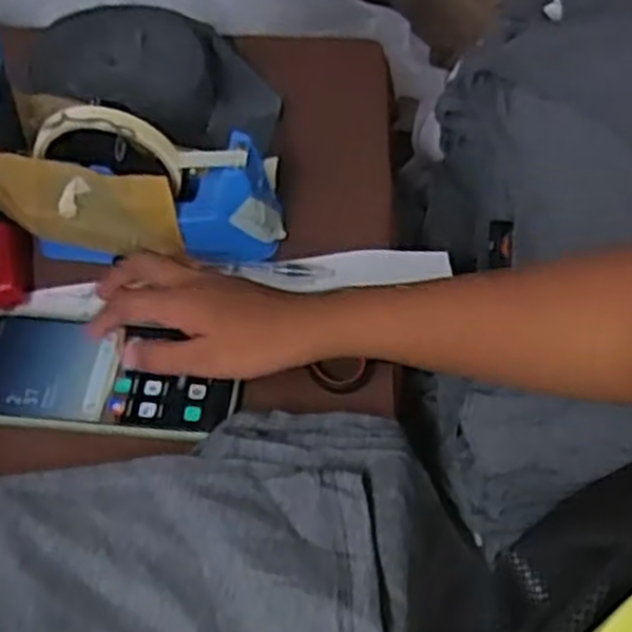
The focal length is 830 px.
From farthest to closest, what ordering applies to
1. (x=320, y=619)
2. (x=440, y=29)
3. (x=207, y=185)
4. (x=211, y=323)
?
1. (x=440, y=29)
2. (x=207, y=185)
3. (x=211, y=323)
4. (x=320, y=619)

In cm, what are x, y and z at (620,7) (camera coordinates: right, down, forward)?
(26.7, -26.4, 73.5)

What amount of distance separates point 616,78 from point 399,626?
1.619 feet

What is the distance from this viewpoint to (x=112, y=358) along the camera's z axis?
0.541m

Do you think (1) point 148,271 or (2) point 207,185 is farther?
(2) point 207,185

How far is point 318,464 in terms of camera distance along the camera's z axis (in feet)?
1.647

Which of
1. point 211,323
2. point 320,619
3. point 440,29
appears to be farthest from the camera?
point 440,29

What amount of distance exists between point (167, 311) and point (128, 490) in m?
0.106

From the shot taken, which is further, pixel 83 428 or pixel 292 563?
pixel 83 428

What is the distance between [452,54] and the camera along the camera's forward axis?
145.8 cm

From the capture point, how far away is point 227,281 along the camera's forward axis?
520mm

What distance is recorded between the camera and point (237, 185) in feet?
1.834

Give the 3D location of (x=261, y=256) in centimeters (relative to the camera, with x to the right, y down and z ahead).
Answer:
(-3.5, -3.8, 59.4)

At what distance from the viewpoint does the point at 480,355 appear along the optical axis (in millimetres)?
438

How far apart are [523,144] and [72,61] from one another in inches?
13.45

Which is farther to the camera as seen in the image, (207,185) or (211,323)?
(207,185)

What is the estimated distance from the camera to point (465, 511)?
585mm

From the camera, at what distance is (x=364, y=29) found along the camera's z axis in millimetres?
888

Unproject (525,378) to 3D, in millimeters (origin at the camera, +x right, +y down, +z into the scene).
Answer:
(114, 34, 441)

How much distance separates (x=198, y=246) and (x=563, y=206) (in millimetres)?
282

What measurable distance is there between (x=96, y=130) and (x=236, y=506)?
0.803 ft

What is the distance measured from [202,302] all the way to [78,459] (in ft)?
0.441

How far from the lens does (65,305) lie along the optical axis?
594 mm
